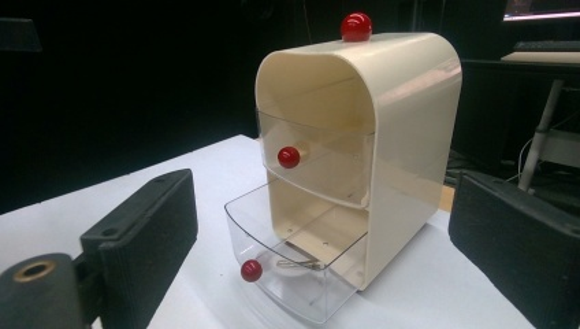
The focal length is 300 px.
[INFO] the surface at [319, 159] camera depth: 8.8 in
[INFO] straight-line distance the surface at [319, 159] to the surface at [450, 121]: 6.2 in
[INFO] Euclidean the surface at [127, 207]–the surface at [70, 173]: 37.0 in
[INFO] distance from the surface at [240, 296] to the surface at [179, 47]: 36.2 in
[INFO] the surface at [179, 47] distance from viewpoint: 38.5 in
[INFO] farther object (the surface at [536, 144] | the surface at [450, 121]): The surface at [536, 144]
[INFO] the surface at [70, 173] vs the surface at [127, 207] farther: The surface at [70, 173]
